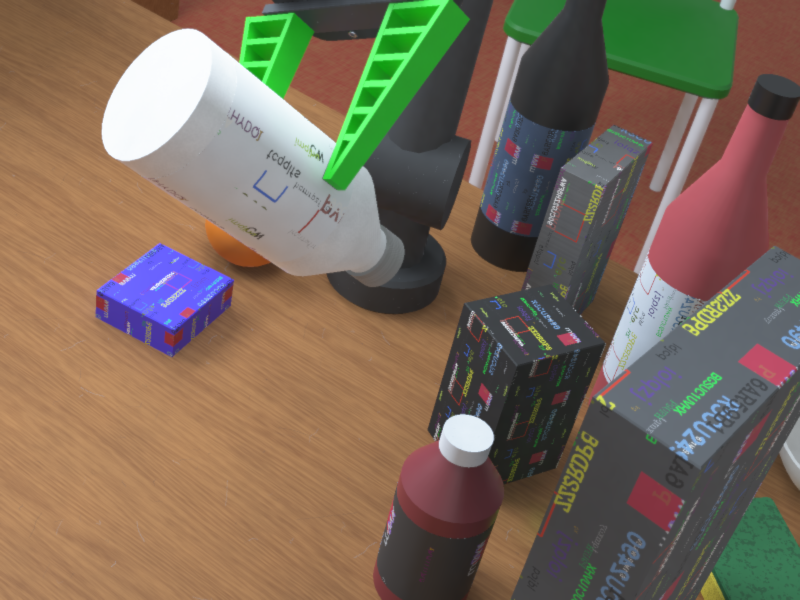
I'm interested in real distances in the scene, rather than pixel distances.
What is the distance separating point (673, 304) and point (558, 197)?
0.427 feet

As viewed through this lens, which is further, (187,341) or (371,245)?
(187,341)

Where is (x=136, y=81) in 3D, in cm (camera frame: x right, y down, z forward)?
(-11.3, -9.4, 50.0)

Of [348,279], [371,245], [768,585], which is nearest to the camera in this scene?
[371,245]

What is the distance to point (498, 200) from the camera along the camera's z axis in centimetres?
102.2

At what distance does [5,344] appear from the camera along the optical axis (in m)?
0.861

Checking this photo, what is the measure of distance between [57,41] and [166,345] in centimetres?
49.2

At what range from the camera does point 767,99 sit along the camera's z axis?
74.2cm

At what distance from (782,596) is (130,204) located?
0.620 m

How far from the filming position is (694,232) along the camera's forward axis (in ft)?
2.599

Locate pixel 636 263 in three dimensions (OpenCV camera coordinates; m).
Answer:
(0.500, -0.077, 2.455)

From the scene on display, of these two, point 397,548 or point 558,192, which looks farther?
point 558,192

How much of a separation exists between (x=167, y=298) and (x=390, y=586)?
29.6 centimetres

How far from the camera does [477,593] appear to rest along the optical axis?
76.6cm

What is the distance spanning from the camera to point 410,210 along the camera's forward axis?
0.916 meters

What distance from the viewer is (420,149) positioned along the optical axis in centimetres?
89.9

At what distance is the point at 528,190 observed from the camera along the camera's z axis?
3.282 ft
